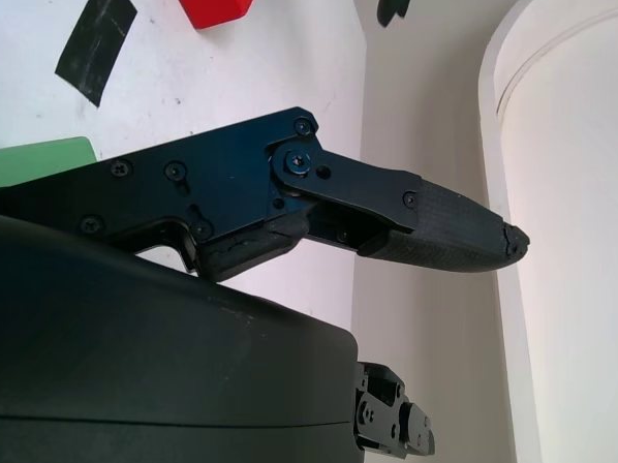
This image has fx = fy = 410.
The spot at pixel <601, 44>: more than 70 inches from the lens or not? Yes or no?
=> No.
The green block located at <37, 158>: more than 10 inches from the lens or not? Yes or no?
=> No.
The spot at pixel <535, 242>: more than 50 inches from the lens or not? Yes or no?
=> No.
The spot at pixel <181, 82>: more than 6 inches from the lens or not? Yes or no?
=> Yes.
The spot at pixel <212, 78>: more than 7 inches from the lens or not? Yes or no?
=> Yes.
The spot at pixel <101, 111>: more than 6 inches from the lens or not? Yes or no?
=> Yes.
